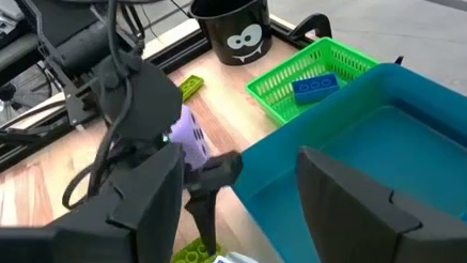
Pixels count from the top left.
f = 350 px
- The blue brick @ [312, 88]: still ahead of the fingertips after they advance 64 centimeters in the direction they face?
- No
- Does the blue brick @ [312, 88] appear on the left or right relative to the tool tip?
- Right
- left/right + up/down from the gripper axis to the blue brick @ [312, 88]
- Right: 13.6 centimeters, down: 10.4 centimeters
